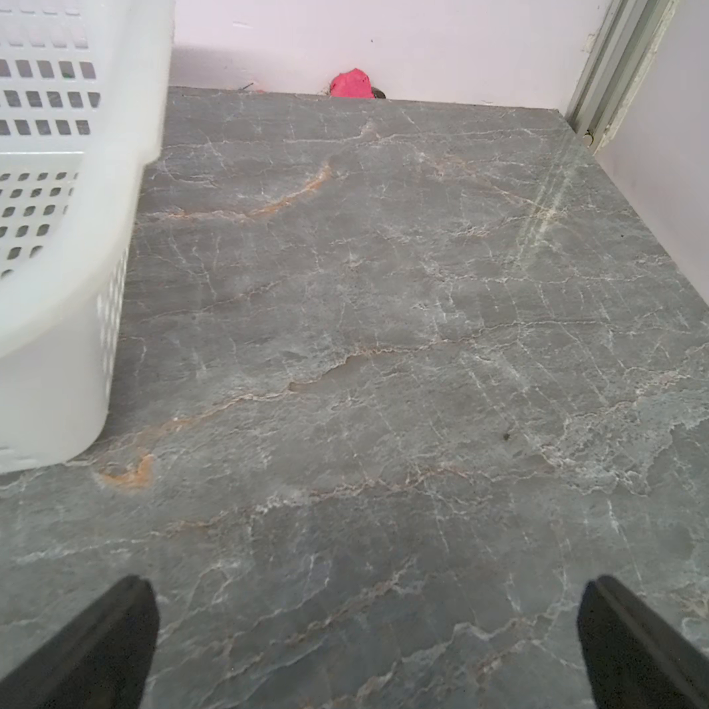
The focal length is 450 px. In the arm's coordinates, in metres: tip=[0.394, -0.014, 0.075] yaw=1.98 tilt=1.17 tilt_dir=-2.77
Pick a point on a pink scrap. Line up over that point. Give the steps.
Pink scrap: at (351, 82)
Spot straight below the gripper: (342, 659)
Offset right in the picture ≈ -0.005 m (as if seen from straight overhead; perspective puts the point's pixel right of the landing spot)
Offset up in the picture ≈ 0.387 m
Picture right, in the arm's axes = (cos(yaw), sin(yaw)) = (cos(1.98), sin(1.98)) = (-0.398, 0.917)
Picture up, in the arm's axes = (-sin(yaw), cos(yaw)) = (-0.917, -0.398)
Move = offset right · picture right + offset up · picture up = -0.005 · (-0.398, 0.917) + 0.387 · (-0.917, -0.398) = (-0.353, -0.159) m
New position = tip + move = (0.394, -0.014) + (-0.353, -0.159) = (0.041, -0.173) m
Distance to move = √((-0.353)² + (-0.159)²) = 0.387 m
Lined up before the move (within 0.02 m)? 0.387 ≥ 0.02, so no
